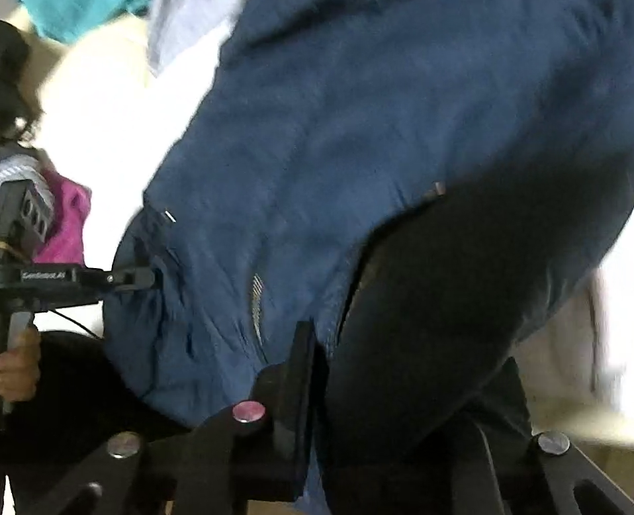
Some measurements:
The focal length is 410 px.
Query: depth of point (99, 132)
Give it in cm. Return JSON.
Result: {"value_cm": 68.3}
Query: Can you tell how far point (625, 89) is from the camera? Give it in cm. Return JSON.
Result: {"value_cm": 12.2}
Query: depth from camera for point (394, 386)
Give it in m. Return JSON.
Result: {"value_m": 0.082}
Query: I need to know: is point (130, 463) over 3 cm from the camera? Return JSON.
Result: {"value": true}
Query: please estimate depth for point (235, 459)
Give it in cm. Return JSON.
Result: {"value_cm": 7.1}
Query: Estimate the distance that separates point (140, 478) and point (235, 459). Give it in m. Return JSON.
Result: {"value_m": 0.019}
